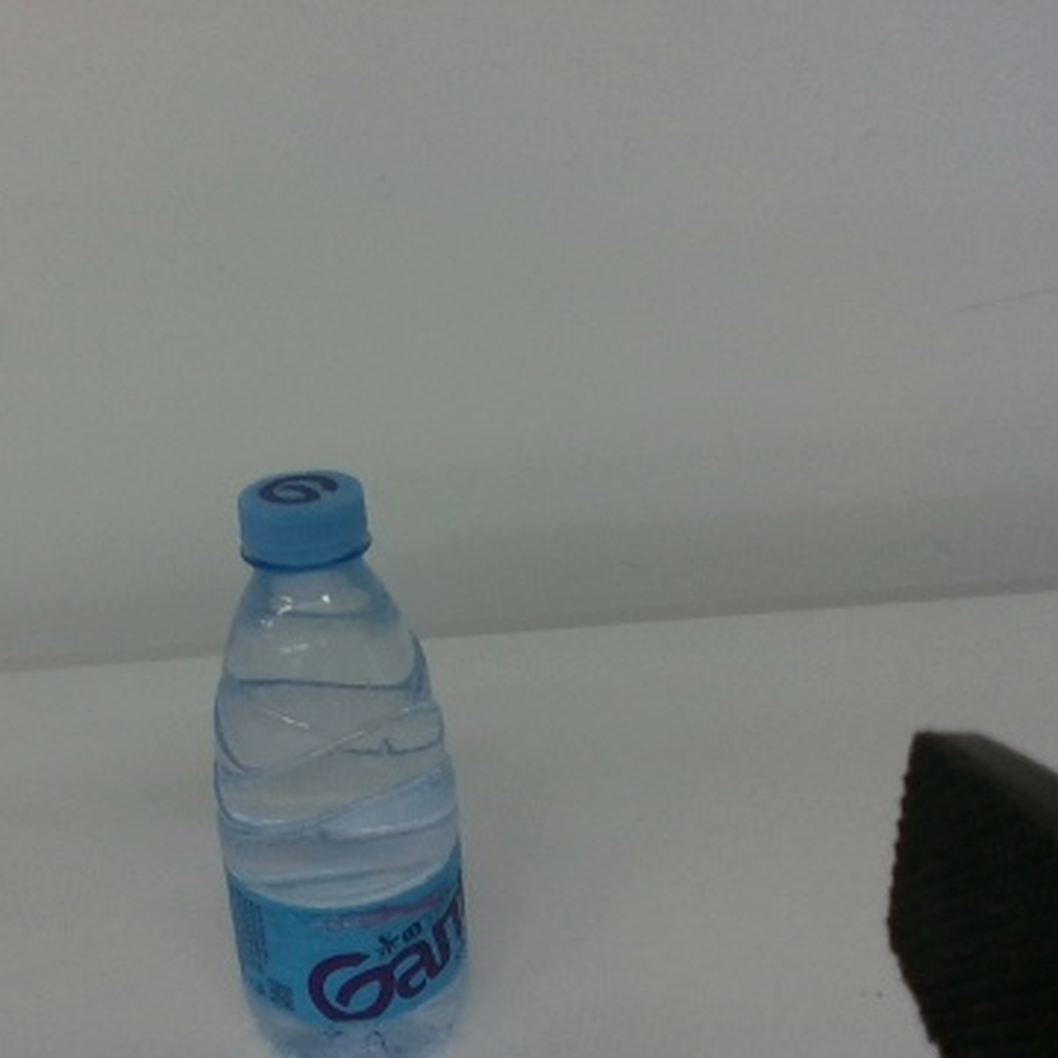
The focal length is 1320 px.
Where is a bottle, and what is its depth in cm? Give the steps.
Pixel: (339, 809)
Endpoints: (214, 776), (449, 757)
Apparent span = sqrt((449 - 214)^2 + (776 - 757)^2) = 236 px
True span ≈ 6.0 cm
Distance = focal length * true span / apparent span = 1320 * 6.0 / 236 = 33.6 cm
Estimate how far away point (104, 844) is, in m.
0.478
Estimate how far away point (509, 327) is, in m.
0.600
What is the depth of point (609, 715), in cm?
52.7
